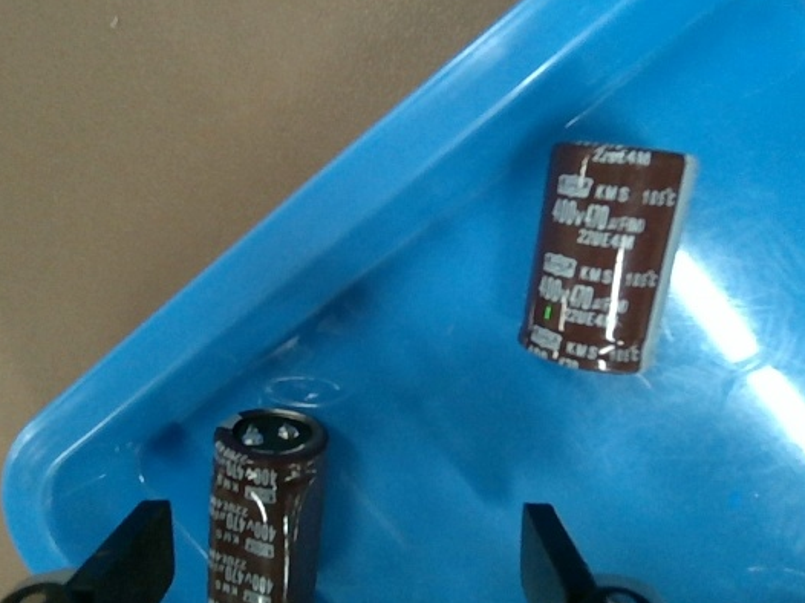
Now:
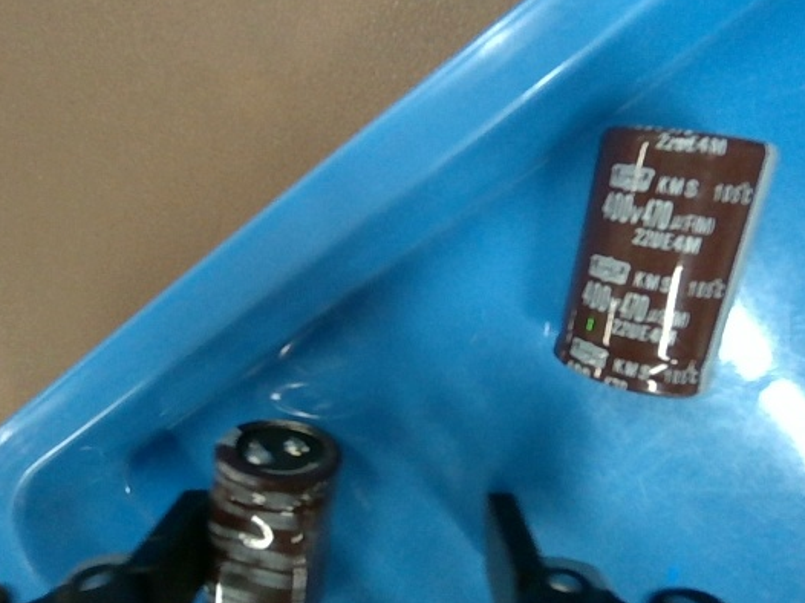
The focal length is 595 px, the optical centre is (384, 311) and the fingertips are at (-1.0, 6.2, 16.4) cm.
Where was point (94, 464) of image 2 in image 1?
[112, 454]
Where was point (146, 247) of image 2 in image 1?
[153, 257]
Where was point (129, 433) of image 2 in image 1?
[143, 426]
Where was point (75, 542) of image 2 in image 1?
[97, 526]
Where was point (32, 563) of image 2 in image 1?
[60, 548]
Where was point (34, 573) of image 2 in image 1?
[63, 556]
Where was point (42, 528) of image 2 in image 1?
[67, 515]
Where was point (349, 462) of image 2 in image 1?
[336, 444]
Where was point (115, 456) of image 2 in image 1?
[130, 447]
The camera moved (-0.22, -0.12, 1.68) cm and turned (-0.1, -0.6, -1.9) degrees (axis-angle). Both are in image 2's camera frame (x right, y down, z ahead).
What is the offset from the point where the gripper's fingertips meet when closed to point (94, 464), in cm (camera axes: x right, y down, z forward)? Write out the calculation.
In image 1: (112, 454)
Lens distortion: small
With the camera's turn undone = (112, 454) rotated by (0.1, 0.6, 1.9) degrees = (115, 443)
Shift in x = 115 - 94 = 21 px
Pixels from centre = 115 - 384 = -269 px
Depth = (focal length * move right - pixels from centre * move ahead) / shift = (595 * (-0.22) - (-269) * 1.68) / 21 = (-130.9 - (-451.92)) / 21 = 321.02 / 21 = 15.3 cm
Right of the camera = (x - centre x) * depth / focal length = (94 - 384) * 15.3 / 595 = -7.5 cm
Down from the camera = (y - centre y) * depth / focal length = (464 - 311) * 15.3 / 595 = 3.9 cm
Offset = (right, down, depth) - fingertips = (-7.5, 3.9, 15.3) - (-1.0, 6.2, 16.4) = (-6.5, -2.3, -1.1) cm
Between the fingers? no
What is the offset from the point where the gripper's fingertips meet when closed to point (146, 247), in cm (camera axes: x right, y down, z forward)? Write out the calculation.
In image 1: (153, 257)
Lens distortion: small
With the camera's turn undone = (153, 257) rotated by (0.1, 0.6, 1.9) degrees = (162, 249)
Shift in x = 162 - 146 = 16 px
Pixels from centre = 162 - 384 = -222 px
Depth = (focal length * move right - pixels from centre * move ahead) / shift = (595 * (-0.22) - (-222) * 1.68) / 16 = (-130.9 - (-372.96)) / 16 = 242.06 / 16 = 15.1 cm
Right of the camera = (x - centre x) * depth / focal length = (146 - 384) * 15.1 / 595 = -6.0 cm
Down from the camera = (y - centre y) * depth / focal length = (247 - 311) * 15.1 / 595 = -1.6 cm
Offset = (right, down, depth) - fingertips = (-6.0, -1.6, 15.1) - (-1.0, 6.2, 16.4) = (-5.0, -7.8, -1.3) cm
Between the fingers? no
